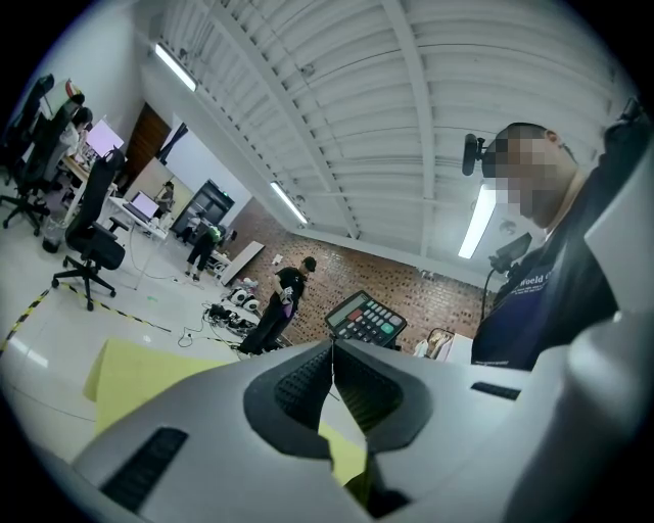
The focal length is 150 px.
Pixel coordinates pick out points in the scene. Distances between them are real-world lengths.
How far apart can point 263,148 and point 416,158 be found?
8.709 ft

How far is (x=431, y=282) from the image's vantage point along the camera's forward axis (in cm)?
234.9

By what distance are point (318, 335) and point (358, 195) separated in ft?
8.356

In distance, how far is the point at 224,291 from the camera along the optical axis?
3.559m

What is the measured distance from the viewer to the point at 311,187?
9.587 feet

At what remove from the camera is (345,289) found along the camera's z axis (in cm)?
297.8

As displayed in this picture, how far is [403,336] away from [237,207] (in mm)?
9031

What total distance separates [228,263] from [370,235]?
4.005 meters

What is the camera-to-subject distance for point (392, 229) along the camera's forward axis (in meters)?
2.808

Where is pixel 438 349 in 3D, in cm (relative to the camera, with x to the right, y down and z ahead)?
(124.7, 101.3, 144.4)

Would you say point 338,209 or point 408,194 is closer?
point 408,194

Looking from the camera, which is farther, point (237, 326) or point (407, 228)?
point (407, 228)

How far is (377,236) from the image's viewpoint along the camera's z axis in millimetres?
3283

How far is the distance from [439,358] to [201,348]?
2.639 m

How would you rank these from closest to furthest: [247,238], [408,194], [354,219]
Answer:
[408,194]
[354,219]
[247,238]

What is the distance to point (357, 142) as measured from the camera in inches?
63.71

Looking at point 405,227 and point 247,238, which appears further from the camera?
point 247,238

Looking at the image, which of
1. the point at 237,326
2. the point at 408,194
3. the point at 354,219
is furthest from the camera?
the point at 354,219

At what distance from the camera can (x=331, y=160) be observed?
6.834ft

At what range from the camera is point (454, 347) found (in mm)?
1475

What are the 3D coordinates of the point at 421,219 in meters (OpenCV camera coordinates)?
(1.416, -0.685, 2.188)

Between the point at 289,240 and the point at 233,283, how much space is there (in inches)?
85.05

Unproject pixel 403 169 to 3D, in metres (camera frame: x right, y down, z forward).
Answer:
(0.881, -1.151, 1.634)
